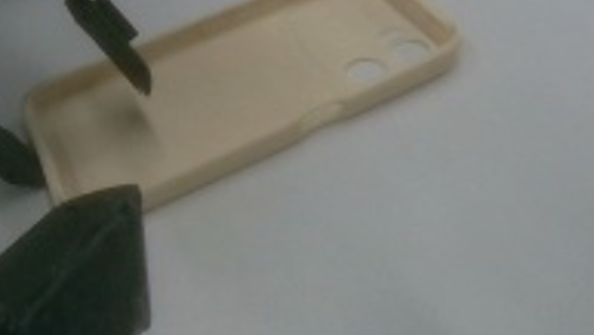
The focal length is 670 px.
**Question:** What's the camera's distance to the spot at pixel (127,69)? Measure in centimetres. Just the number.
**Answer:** 24.9

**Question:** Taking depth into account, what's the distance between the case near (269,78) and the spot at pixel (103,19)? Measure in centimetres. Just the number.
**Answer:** 7.1

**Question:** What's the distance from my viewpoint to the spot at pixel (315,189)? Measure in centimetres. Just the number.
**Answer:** 23.7

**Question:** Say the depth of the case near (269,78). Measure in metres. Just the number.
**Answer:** 0.277

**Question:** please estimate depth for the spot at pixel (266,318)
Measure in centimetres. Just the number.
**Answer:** 20.6

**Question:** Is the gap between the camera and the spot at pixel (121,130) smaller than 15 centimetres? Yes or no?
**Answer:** No

